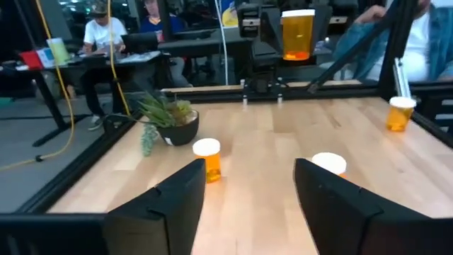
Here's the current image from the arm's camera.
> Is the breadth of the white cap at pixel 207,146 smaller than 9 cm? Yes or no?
Yes
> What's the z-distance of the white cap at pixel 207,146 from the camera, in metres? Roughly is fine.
The white cap at pixel 207,146 sits about 0.39 m away.
